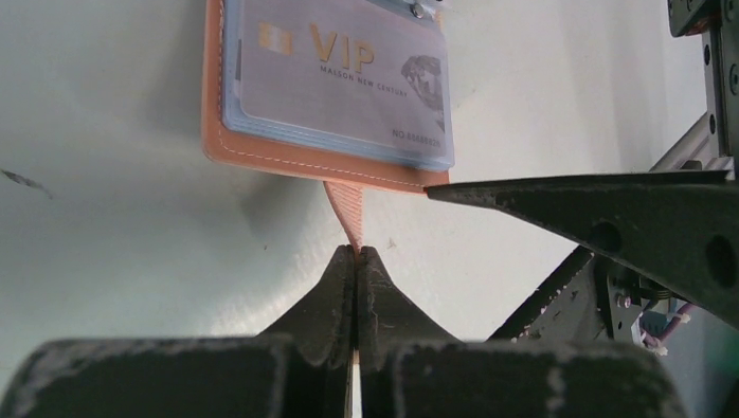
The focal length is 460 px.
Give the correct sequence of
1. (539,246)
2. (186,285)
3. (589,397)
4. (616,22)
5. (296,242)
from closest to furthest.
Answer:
1. (589,397)
2. (186,285)
3. (296,242)
4. (539,246)
5. (616,22)

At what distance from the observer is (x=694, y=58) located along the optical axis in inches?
16.33

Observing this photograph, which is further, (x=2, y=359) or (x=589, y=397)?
(x=2, y=359)

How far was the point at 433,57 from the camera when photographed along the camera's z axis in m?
0.18

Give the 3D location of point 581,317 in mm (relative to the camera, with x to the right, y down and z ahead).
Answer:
(148, 76, 320)

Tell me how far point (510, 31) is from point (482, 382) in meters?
0.24

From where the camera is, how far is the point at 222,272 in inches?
6.03

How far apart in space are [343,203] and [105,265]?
0.07 m

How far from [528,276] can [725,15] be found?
0.20 meters

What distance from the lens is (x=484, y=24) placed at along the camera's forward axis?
224mm

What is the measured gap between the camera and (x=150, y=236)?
0.14 metres

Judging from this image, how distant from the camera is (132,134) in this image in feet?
0.43

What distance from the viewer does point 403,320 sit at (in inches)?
3.37

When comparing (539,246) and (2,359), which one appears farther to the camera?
(539,246)

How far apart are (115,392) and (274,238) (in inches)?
5.30

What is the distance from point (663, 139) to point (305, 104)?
371 millimetres

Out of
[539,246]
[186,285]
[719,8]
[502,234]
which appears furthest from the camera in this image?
[539,246]

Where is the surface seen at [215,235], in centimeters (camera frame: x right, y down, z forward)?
(-5.1, 0.9, 15.0)

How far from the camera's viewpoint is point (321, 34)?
0.15m

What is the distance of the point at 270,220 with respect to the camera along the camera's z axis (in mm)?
162

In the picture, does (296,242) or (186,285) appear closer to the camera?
(186,285)

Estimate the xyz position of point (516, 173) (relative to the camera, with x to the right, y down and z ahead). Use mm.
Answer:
(82, -20, 256)

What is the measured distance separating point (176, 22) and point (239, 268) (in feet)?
0.27
